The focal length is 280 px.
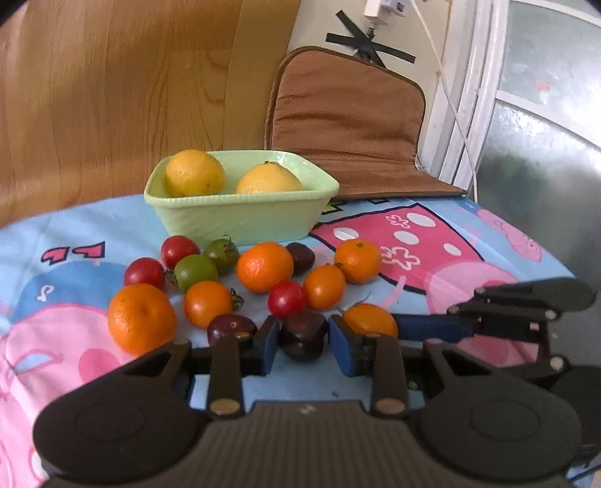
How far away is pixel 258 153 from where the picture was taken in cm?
34.7

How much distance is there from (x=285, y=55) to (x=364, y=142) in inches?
9.11

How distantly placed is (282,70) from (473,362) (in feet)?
1.453

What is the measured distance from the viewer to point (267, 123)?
0.408 metres

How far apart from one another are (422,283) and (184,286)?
7.47 inches

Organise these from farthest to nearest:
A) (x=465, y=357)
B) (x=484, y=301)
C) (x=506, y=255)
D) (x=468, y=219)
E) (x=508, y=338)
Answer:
1. (x=468, y=219)
2. (x=506, y=255)
3. (x=484, y=301)
4. (x=508, y=338)
5. (x=465, y=357)

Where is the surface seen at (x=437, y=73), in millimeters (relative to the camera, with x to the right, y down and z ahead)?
(314, -447, 516)

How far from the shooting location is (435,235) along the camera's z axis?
0.314 meters

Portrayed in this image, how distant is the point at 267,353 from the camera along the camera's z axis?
113 mm

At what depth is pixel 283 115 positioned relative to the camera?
405 millimetres

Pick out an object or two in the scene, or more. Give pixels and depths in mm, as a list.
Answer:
- cartoon tablecloth [432, 244]: 291 mm
- dark purple tomato [302, 334]: 142 mm
- pale green basket [240, 214]: 213 mm
- brown seat cushion [346, 124]: 465 mm

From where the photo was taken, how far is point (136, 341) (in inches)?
4.77

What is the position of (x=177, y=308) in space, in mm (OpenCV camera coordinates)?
(-86, 33, 169)

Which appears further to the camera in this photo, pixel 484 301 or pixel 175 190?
pixel 175 190

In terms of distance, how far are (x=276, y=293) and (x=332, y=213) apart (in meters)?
0.177

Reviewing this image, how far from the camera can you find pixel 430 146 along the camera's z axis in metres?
0.613

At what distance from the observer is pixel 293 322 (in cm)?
14.7

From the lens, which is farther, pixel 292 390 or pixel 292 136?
pixel 292 136
